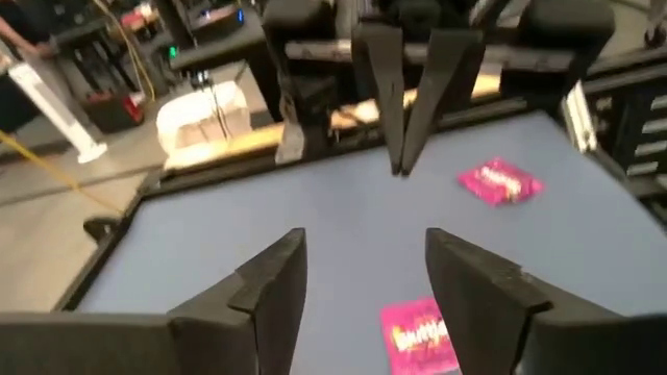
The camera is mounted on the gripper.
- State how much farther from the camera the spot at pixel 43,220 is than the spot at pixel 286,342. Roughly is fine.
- approximately 2668 mm
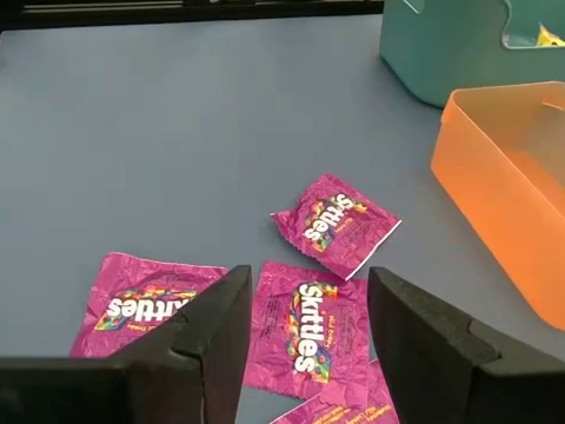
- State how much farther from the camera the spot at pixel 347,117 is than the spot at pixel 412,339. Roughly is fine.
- approximately 297 mm
